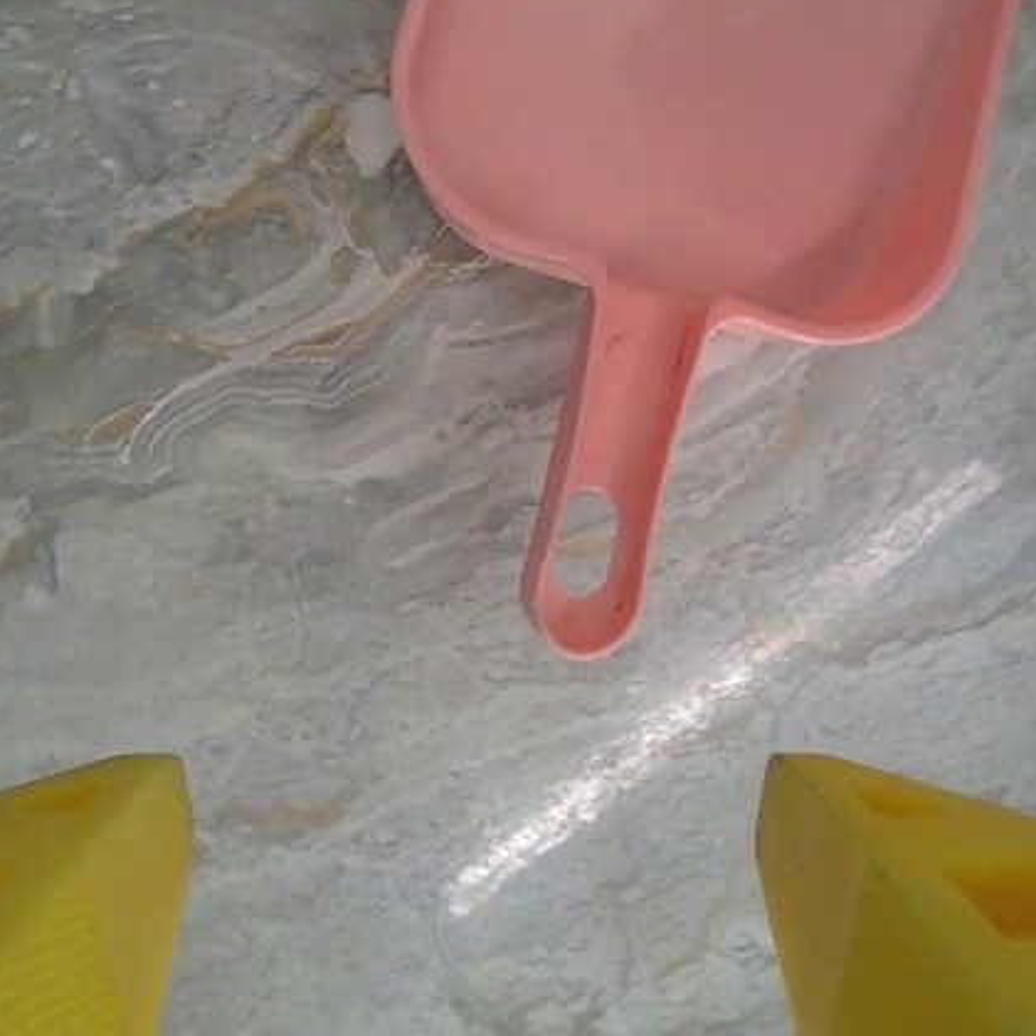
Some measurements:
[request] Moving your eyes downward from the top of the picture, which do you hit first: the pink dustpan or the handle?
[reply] the pink dustpan
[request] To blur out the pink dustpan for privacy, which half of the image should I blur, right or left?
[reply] right
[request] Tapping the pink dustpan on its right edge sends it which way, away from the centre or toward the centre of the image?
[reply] toward the centre
